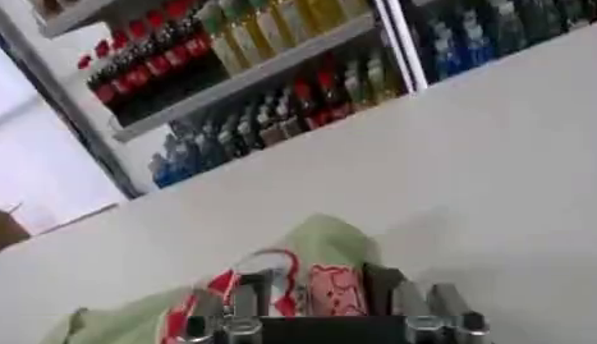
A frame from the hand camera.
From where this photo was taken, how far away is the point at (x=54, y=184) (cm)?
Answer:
About 240.2 centimetres
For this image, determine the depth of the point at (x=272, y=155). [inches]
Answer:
About 19.2 inches
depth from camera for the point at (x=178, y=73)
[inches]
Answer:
About 49.9 inches
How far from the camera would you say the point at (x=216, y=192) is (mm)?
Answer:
About 477 millimetres
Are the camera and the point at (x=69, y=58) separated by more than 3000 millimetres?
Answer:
Nope
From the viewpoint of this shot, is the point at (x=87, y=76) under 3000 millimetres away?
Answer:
Yep
